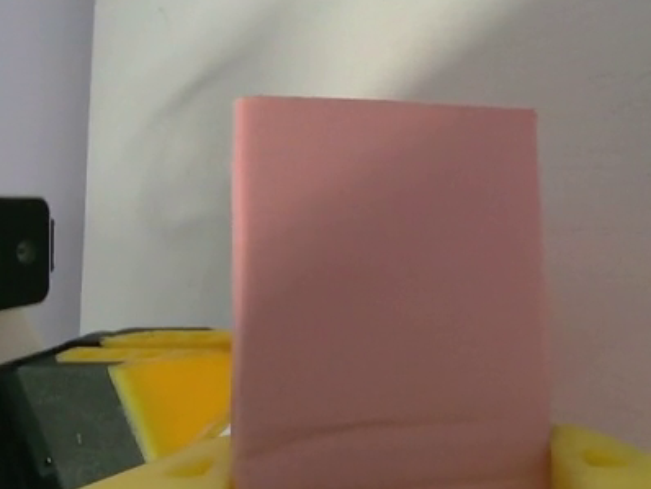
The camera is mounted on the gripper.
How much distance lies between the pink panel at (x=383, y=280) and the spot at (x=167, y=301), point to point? 13 in
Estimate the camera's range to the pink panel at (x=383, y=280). 3 in
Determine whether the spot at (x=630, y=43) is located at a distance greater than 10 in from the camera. no
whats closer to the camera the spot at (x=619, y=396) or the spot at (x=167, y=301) the spot at (x=619, y=396)
